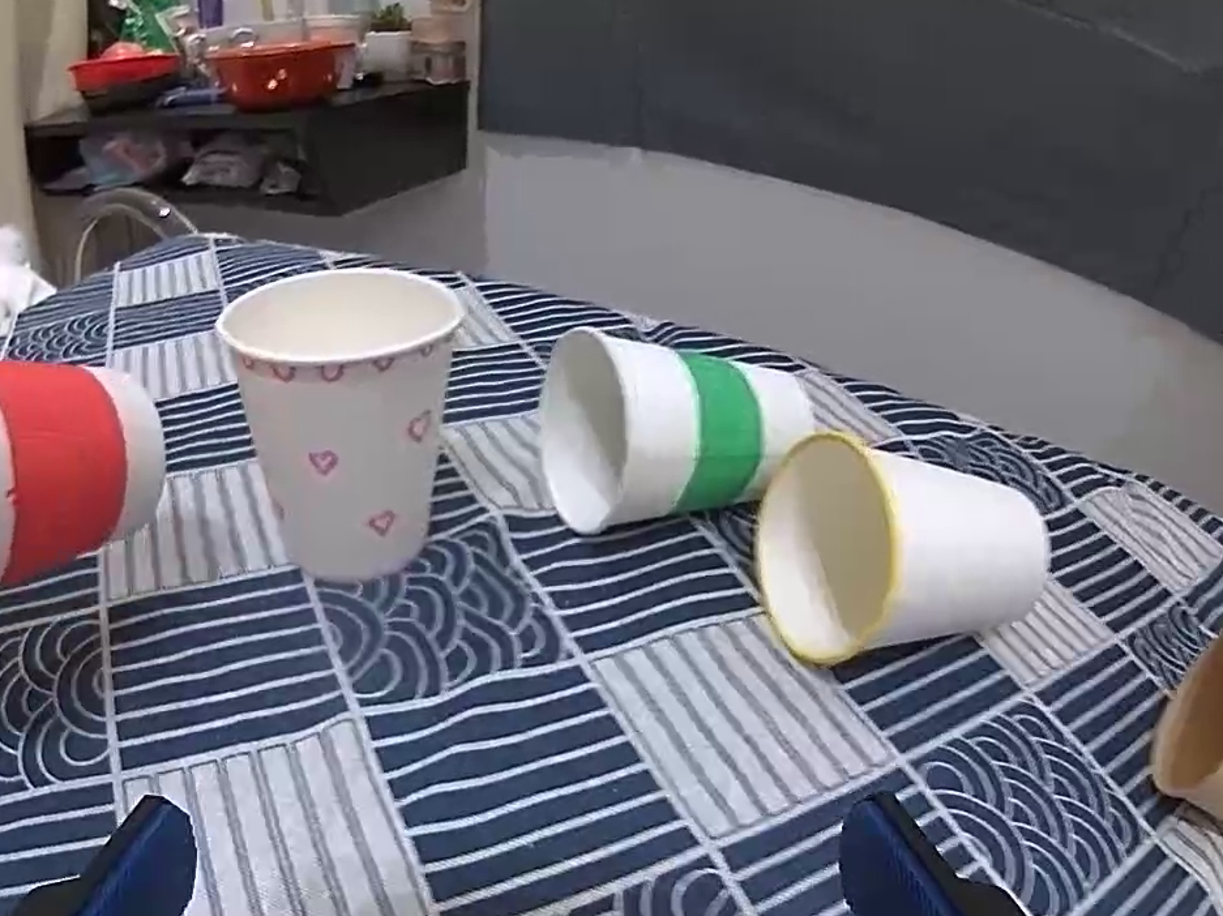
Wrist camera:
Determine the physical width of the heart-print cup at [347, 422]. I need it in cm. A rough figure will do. 6 centimeters
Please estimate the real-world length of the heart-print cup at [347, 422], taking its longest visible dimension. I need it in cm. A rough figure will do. 10 centimeters
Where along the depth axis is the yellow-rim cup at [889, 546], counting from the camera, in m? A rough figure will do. 0.21 meters
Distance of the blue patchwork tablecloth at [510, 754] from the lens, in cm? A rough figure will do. 22 centimeters
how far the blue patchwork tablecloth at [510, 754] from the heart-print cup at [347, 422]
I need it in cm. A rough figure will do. 10 centimeters
